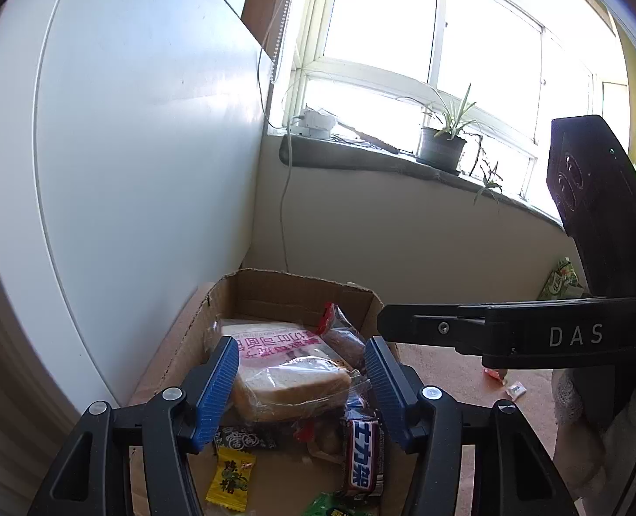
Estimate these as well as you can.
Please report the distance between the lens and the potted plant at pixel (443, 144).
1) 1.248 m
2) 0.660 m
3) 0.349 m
2) 0.660 m
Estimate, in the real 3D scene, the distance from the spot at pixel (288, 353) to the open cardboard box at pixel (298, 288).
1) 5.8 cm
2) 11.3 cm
2) 11.3 cm
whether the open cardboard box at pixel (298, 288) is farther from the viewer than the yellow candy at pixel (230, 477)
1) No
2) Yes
2) Yes
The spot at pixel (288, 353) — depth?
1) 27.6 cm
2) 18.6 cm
2) 18.6 cm
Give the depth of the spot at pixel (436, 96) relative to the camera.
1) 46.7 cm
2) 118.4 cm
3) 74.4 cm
2) 118.4 cm
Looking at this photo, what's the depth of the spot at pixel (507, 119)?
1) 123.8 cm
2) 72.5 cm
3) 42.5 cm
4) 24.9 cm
1) 123.8 cm
